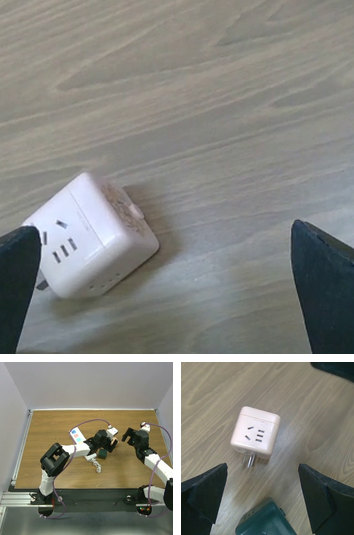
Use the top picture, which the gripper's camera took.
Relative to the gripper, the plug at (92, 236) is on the left.
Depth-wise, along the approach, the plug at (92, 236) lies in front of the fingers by 5.3 centimetres.
